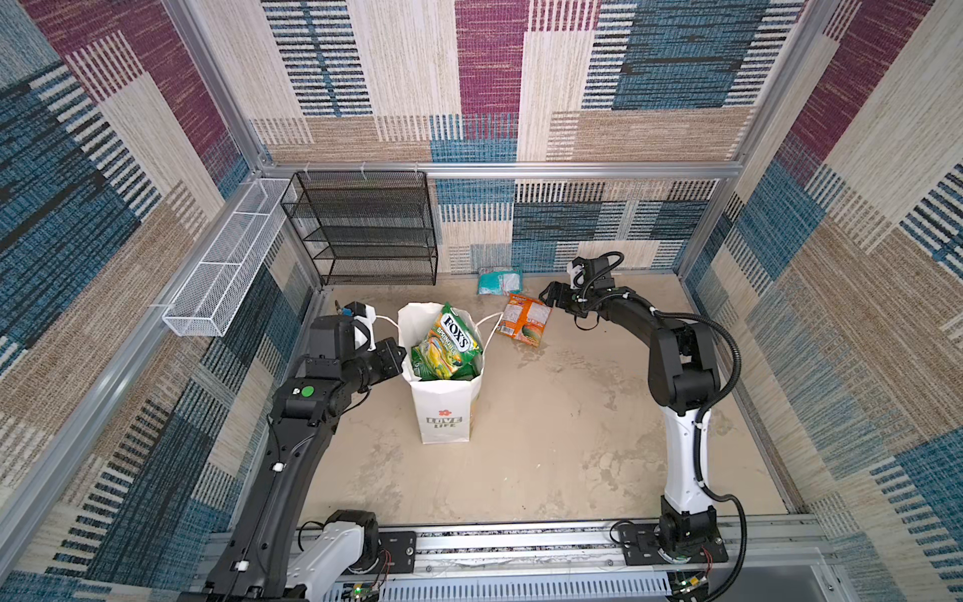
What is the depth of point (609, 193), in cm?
107.1
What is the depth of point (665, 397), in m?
0.619
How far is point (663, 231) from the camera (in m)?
1.177
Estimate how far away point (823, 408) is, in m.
0.760
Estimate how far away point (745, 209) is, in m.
0.985
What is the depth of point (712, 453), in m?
0.885
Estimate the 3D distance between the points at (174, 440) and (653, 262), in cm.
132.4
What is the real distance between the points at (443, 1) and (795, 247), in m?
0.872
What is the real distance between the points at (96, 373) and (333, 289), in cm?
68.9
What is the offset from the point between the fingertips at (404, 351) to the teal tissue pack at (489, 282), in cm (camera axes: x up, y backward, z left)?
17.0, -43.6, -17.2
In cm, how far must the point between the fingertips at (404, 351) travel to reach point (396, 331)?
4.4
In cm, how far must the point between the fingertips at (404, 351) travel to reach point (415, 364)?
11.1
